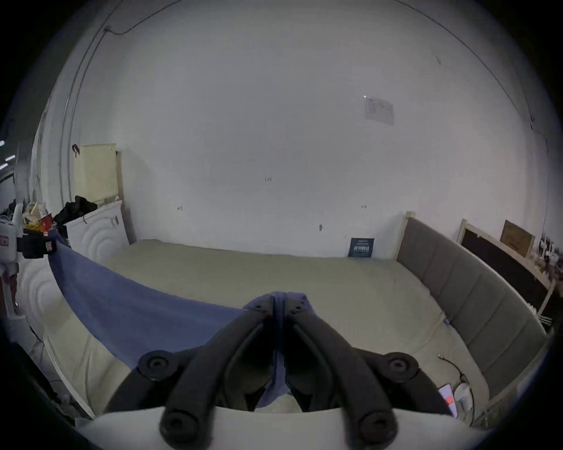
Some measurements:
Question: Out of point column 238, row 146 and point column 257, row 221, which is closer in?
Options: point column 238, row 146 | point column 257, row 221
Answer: point column 238, row 146

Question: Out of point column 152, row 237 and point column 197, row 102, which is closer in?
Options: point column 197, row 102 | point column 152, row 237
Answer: point column 197, row 102

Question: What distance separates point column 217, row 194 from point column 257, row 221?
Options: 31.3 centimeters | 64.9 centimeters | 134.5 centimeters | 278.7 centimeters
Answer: 31.3 centimeters

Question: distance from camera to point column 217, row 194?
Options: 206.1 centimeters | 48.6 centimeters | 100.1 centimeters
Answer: 100.1 centimeters

